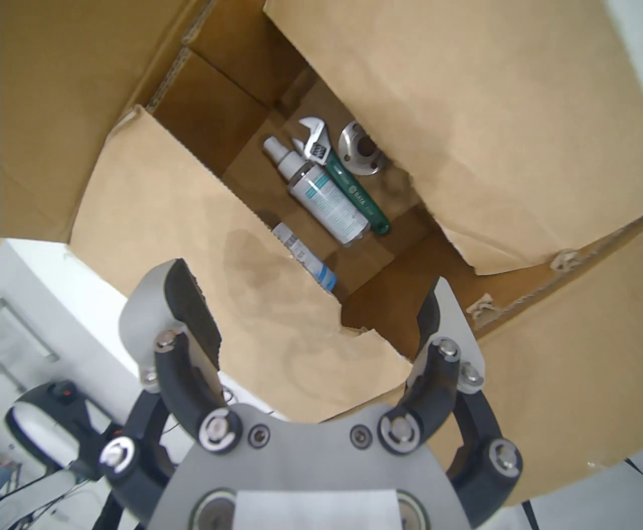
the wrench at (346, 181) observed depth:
25.2 cm
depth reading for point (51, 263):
35.0 cm
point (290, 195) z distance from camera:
27.8 cm
